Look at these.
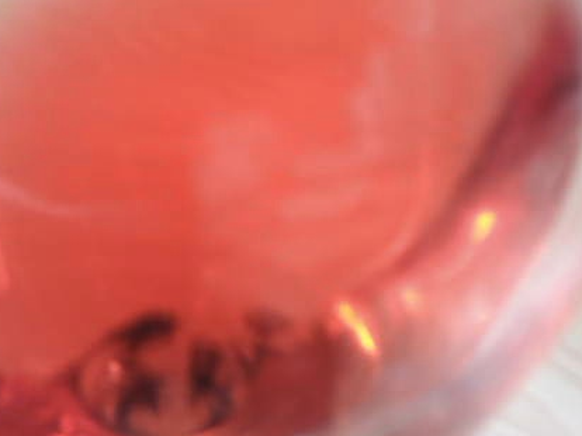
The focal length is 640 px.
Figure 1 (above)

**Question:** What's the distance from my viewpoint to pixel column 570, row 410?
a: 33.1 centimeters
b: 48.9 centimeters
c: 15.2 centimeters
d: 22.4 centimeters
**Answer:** d

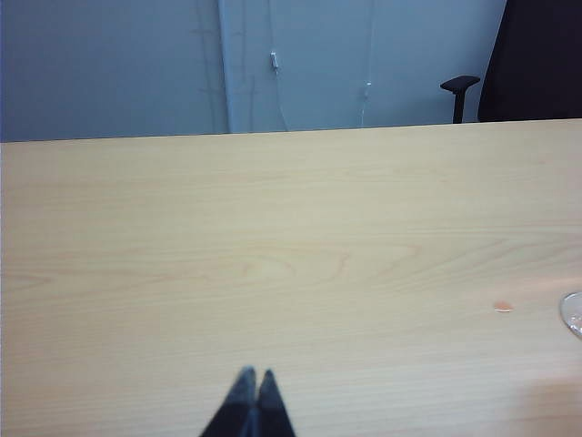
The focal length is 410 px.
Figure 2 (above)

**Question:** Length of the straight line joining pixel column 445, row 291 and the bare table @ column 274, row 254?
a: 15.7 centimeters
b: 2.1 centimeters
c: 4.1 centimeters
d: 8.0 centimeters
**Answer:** a

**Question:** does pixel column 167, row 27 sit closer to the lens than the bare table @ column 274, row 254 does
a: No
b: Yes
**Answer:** a

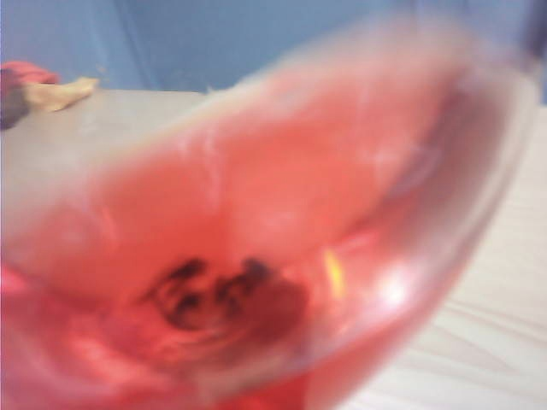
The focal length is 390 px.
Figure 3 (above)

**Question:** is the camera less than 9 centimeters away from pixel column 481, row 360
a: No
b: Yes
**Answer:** a

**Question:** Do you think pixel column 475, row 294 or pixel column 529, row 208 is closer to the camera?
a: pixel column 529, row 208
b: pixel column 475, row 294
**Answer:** b

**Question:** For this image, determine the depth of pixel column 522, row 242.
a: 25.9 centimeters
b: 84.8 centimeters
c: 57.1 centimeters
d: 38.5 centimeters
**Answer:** a

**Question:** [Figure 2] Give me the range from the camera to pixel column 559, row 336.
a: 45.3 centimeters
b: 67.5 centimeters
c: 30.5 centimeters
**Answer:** c

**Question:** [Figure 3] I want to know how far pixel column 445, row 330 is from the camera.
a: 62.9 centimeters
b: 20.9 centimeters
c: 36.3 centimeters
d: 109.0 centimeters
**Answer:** b

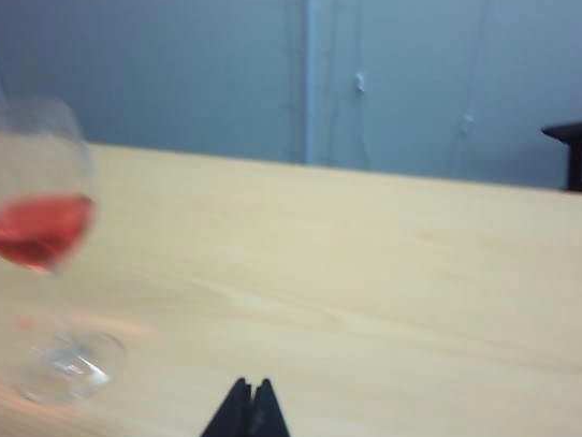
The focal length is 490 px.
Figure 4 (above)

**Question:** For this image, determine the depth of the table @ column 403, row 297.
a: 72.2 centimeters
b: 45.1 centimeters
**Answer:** b

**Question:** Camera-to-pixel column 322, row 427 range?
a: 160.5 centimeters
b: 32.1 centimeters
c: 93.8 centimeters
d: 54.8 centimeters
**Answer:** b

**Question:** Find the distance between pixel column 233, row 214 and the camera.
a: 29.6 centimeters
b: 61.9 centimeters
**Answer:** b

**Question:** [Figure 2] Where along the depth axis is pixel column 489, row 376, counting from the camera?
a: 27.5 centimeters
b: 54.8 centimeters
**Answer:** a

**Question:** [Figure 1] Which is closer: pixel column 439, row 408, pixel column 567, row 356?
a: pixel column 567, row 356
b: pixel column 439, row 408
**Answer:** b

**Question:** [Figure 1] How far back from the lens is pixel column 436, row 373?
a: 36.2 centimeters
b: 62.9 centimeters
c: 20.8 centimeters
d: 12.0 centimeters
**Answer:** c

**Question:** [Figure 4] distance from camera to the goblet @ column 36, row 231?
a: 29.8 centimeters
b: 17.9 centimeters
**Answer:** a

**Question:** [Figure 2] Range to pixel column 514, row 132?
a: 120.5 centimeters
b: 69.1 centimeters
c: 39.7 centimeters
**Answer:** b

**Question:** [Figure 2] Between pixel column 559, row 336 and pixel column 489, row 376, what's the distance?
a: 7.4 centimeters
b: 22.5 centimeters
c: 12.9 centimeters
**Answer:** a

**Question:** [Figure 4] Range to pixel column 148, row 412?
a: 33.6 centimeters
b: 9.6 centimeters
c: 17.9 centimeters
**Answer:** a

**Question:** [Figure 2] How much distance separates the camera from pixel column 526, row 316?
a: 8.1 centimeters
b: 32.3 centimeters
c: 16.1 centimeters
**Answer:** b

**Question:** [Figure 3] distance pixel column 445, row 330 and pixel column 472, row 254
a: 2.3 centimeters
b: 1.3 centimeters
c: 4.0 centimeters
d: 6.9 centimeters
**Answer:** d

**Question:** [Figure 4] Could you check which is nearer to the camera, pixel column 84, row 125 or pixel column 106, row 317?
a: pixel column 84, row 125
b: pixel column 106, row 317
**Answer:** b

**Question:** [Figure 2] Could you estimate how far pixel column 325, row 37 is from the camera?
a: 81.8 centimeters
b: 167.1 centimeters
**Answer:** b

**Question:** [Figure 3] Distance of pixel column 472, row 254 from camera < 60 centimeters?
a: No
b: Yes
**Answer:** b

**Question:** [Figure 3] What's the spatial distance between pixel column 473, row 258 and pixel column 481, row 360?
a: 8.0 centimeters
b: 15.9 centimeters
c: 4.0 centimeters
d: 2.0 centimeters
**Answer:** a

